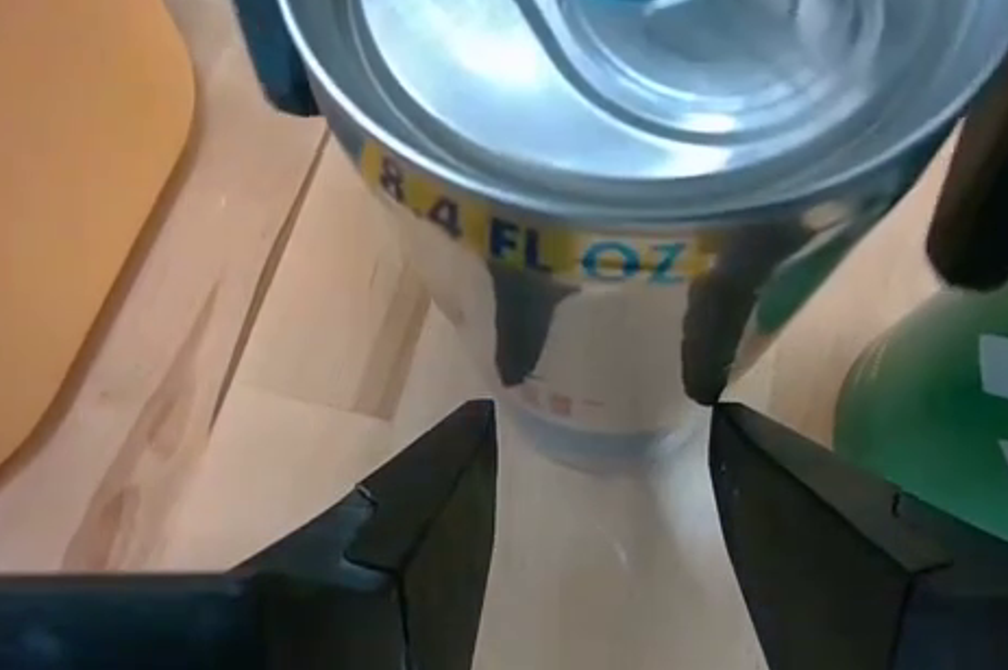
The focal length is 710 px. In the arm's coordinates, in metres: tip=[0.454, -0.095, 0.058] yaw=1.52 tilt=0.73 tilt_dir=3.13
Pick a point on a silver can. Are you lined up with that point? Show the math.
Silver can: at (656, 105)
Going straight down, the gripper lands at: (607, 429)
Error right in the picture ≈ 0.002 m
Error up in the picture ≈ 0.013 m
Picture right, in the arm's axes = (cos(yaw), sin(yaw)) = (cos(1.52), sin(1.52)) = (0.051, 0.999)
Picture up, in the arm's axes = (-sin(yaw), cos(yaw)) = (-0.999, 0.051)
Move = error right × picture right + error up × picture up = 0.002 × (0.051, 0.999) + 0.013 × (-0.999, 0.051) = (-0.013, 0.003) m
Target = tip + move = (0.454, -0.095) + (-0.013, 0.003) = (0.441, -0.092) m
Distance to move = √((-0.013)² + 0.003²) = 0.013 m
Lined up (within 0.02 m)? 0.013 < 0.02, so yes
